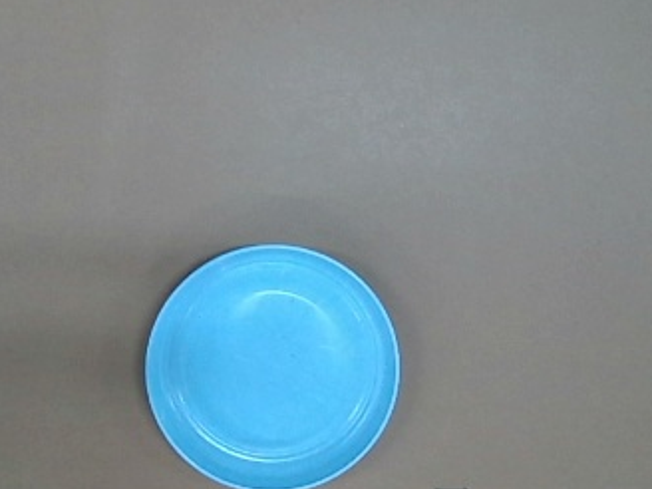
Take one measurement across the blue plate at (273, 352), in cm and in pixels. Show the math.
True size: about 19.7 cm
Edges: (146, 368), (398, 368)
Size in pixels = 398 - 146 = 252 px
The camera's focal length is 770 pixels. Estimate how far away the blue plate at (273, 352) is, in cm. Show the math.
Depth = focal length * true size / size in pixels = 770 * 19.7 / 252 = 60.2 cm
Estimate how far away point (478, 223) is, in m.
0.61
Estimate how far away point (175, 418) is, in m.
0.61
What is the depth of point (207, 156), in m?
0.61
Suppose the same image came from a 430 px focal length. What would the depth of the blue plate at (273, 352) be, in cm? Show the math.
Depth = focal length * true size / size in pixels = 430 * 19.7 / 252 = 33.6 cm
